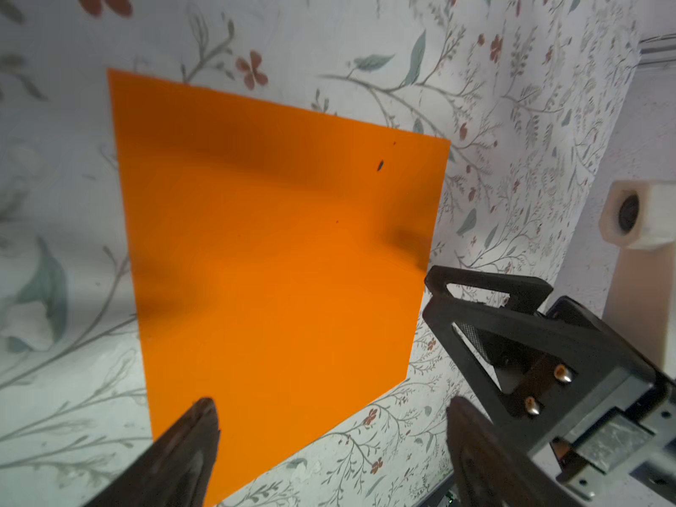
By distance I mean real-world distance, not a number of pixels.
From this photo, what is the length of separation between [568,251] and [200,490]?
74.7 cm

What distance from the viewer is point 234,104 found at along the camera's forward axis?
10.7cm

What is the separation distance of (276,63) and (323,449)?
0.753 ft

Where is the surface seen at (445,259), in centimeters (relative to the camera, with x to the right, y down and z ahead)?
(9.3, 0.4, 25.0)

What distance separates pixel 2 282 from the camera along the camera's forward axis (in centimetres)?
8.1

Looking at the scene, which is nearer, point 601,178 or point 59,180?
point 59,180

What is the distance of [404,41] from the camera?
0.497ft

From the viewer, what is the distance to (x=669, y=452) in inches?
5.36

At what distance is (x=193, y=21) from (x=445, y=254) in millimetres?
222

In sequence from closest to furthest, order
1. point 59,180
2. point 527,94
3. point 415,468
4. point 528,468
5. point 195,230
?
1. point 528,468
2. point 59,180
3. point 195,230
4. point 527,94
5. point 415,468

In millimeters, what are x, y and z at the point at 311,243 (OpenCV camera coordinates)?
(-15, -5, 149)

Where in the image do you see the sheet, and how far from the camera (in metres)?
[277,263], 0.139 metres

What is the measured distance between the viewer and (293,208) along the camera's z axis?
137 mm

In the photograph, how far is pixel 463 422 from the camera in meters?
0.083

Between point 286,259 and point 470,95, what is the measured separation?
17.6 centimetres

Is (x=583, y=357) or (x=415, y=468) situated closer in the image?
(x=583, y=357)

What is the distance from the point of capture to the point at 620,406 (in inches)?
4.84

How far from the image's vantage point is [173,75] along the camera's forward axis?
0.093 metres
